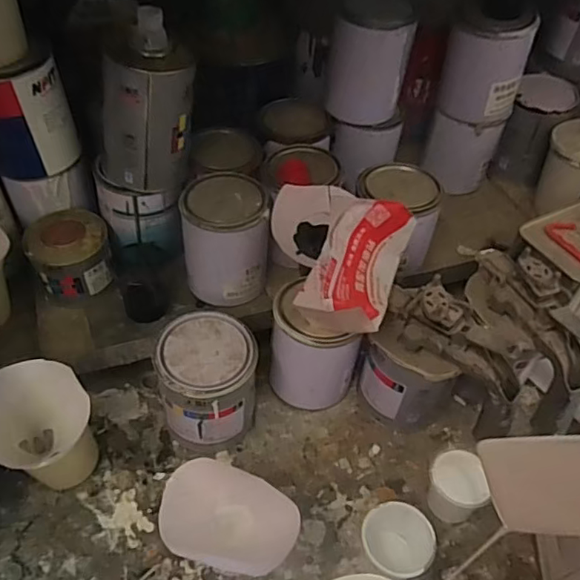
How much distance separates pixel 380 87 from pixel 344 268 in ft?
1.017

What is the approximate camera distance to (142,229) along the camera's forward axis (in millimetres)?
715

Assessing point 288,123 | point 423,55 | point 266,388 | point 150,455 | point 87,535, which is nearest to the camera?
point 87,535

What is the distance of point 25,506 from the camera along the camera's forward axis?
60.1 centimetres

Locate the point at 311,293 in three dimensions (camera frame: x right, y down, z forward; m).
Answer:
(0.021, 0.004, 0.566)

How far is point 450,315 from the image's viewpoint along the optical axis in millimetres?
583

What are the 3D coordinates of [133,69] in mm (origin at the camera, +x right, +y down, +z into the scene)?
(-156, -219, 572)

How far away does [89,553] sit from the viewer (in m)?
0.576

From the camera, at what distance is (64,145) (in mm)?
674

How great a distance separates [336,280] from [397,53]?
0.345 meters

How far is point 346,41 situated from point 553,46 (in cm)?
37.2

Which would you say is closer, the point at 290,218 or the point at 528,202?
the point at 290,218

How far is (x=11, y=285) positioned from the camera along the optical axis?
2.307 ft

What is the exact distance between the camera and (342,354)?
2.155ft

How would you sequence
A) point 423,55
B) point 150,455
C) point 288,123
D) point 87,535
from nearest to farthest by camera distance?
point 87,535 → point 150,455 → point 288,123 → point 423,55

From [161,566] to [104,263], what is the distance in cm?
35.3

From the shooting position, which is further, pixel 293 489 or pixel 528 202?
pixel 528 202

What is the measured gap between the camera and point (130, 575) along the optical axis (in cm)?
56.3

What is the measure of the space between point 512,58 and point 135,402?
0.651 m

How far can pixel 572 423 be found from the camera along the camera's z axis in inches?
23.79

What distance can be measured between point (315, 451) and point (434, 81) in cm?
60.4

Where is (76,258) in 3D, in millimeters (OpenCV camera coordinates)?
(-254, -37, 673)

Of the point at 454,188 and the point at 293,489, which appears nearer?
the point at 293,489
